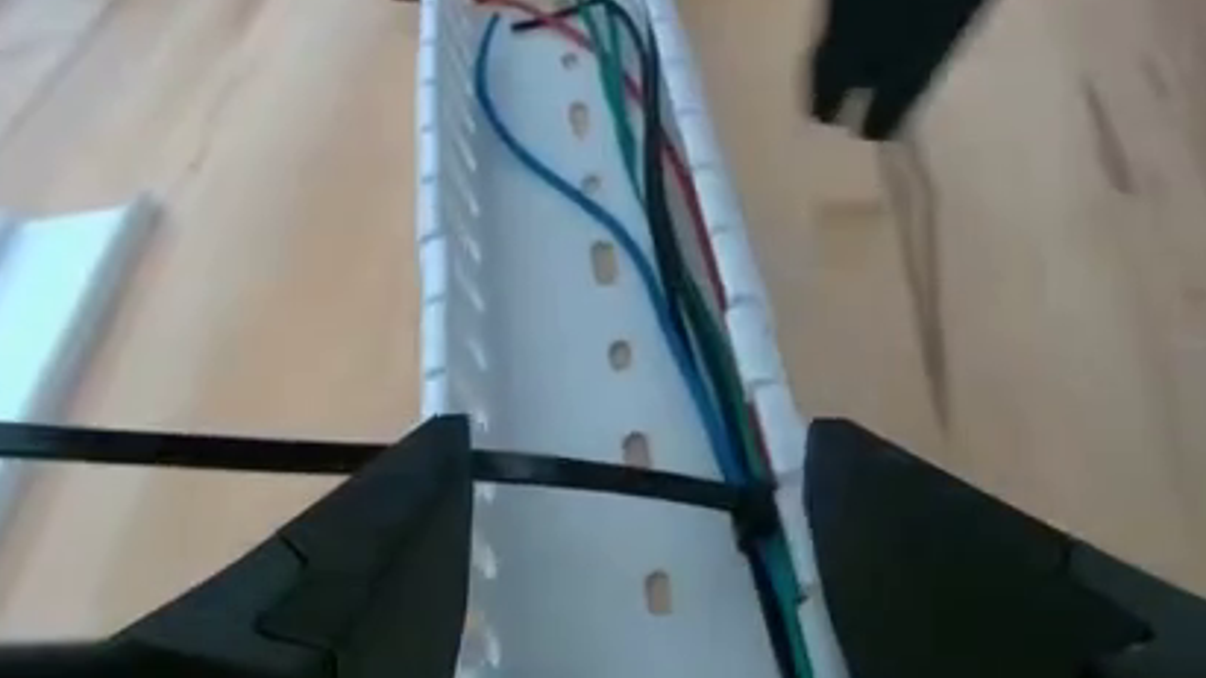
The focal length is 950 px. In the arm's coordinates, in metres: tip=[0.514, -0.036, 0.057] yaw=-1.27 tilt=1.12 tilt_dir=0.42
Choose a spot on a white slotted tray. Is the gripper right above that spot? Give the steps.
White slotted tray: pixel (585, 664)
Going straight down, the gripper lands at: (713, 656)
Offset right in the picture ≈ -0.021 m
Offset up in the picture ≈ 0.001 m
Picture right, in the arm's axes = (cos(yaw), sin(yaw)) = (cos(-1.27), sin(-1.27)) = (0.296, -0.955)
Picture up, in the arm's axes = (-sin(yaw), cos(yaw)) = (0.955, 0.296)
Move = offset right * picture right + offset up * picture up = -0.021 * (0.296, -0.955) + 0.001 * (0.955, 0.296) = (-0.005, 0.020) m
Target = tip + move = (0.514, -0.036) + (-0.005, 0.020) = (0.509, -0.016) m
Length of the move = sqrt((-0.005)^2 + 0.020^2) = 0.021 m
Lined up (within 0.02 m)? 0.021 >= 0.02, so no
